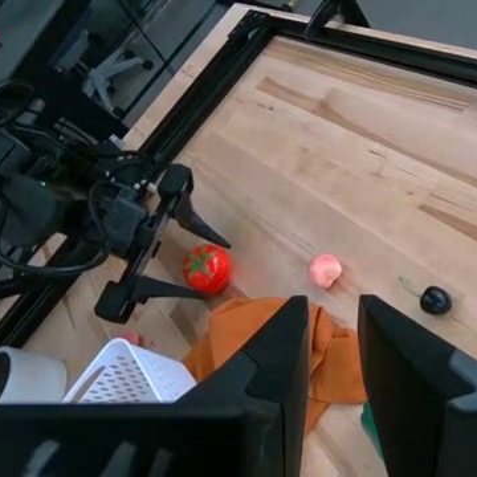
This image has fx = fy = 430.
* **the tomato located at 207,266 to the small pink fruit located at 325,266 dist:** 137 mm
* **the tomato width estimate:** 53 mm
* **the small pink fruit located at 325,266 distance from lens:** 418 mm
